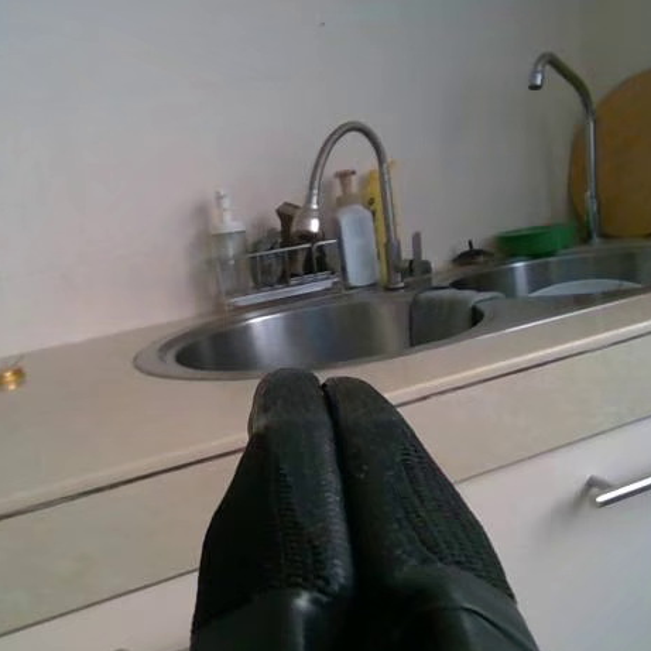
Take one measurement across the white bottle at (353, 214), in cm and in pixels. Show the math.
Actual size: about 18.8 cm
Edge pixels: (346, 172), (365, 286)
Size in the image = sqrt((365 - 346)^2 + (286 - 172)^2) = 116 px
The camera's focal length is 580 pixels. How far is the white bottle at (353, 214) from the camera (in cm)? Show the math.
Depth = focal length * actual size / size in the image = 580 * 18.8 / 116 = 94.0 cm
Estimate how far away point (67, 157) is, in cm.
83.9
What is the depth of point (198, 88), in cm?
87.9
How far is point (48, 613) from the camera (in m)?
0.341
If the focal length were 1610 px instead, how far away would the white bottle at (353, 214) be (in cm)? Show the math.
Depth = focal length * actual size / size in the image = 1610 * 18.8 / 116 = 260.9 cm
